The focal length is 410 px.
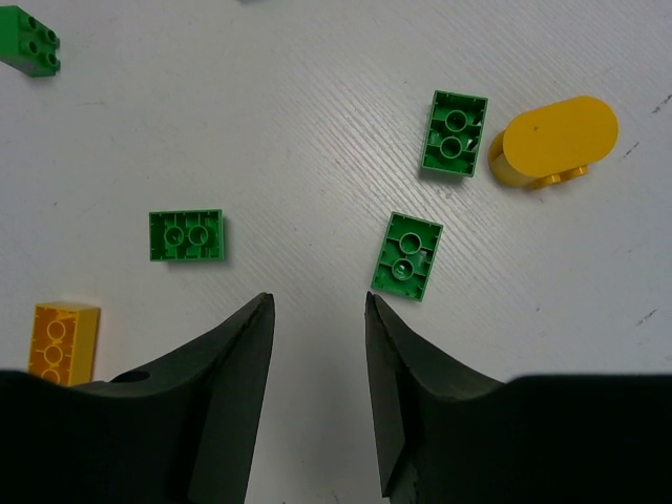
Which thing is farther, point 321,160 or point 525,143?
point 321,160

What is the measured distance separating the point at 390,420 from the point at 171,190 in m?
0.248

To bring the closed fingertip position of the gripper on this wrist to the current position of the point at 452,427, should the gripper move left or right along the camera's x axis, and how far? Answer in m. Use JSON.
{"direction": "right", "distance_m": 0.020}

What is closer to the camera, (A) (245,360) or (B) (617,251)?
(A) (245,360)

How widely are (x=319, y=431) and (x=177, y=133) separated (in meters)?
0.224

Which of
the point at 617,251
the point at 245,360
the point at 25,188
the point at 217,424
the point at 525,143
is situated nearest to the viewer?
the point at 217,424

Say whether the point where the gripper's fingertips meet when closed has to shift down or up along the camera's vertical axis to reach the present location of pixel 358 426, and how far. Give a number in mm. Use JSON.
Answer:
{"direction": "down", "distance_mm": 94}

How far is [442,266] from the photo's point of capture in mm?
265

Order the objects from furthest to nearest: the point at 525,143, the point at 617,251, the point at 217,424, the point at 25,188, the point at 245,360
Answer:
1. the point at 25,188
2. the point at 617,251
3. the point at 525,143
4. the point at 245,360
5. the point at 217,424

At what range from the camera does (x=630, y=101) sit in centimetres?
25.5

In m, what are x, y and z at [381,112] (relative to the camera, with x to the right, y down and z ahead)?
(0.030, -0.095, 0.270)

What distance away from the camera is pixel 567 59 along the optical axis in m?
0.258

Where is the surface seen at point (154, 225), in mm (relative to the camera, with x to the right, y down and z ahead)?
(-117, -21, 264)

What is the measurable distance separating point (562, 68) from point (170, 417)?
298mm

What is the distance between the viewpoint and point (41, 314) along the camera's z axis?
270 millimetres

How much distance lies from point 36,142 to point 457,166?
29.5 centimetres

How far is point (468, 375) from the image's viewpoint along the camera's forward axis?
8.0 cm

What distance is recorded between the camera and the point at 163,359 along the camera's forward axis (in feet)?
0.290

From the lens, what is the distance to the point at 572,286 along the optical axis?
10.13 inches

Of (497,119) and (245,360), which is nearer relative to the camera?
(245,360)

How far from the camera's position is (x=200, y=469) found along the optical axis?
0.235ft

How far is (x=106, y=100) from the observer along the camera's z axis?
0.946ft

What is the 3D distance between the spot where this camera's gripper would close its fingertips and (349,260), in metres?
0.123

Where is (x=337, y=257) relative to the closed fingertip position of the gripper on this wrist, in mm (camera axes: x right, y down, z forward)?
(7, -17, 122)

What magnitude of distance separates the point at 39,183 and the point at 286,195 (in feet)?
0.596

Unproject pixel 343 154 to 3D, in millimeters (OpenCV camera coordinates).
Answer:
(5, -68, 272)

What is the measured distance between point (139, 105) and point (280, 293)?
16.5 centimetres
